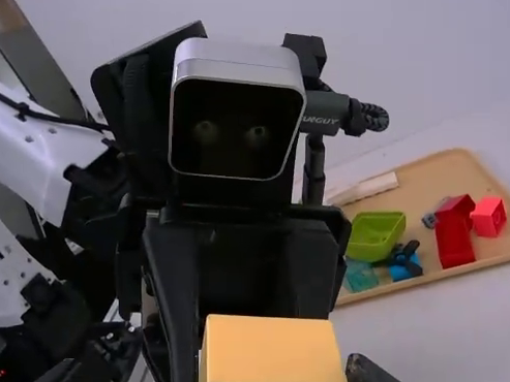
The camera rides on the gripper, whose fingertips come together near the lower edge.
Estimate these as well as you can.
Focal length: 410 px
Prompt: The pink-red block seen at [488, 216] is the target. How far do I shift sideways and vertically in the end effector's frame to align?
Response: 11.6 inches right and 3.9 inches down

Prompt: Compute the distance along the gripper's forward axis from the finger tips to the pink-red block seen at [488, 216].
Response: 12.7 inches

